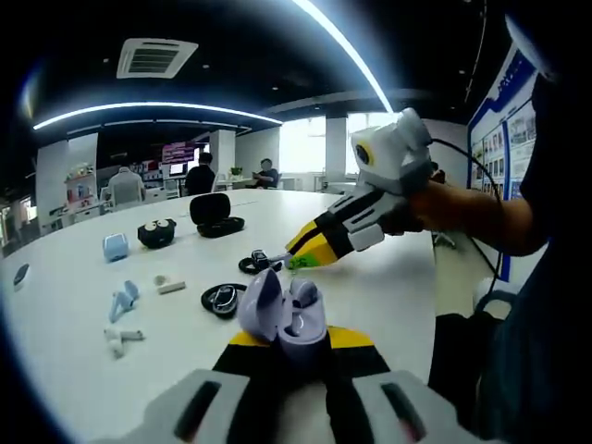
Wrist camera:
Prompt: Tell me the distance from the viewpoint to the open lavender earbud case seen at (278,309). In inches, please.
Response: 3.7

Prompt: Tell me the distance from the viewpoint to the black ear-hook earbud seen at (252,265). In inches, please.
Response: 8.5

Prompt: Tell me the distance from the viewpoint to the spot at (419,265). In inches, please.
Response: 8.4

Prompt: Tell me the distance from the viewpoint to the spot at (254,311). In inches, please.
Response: 3.0

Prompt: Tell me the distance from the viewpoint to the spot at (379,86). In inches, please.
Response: 96.5

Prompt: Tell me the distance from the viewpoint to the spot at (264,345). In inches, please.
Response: 3.0

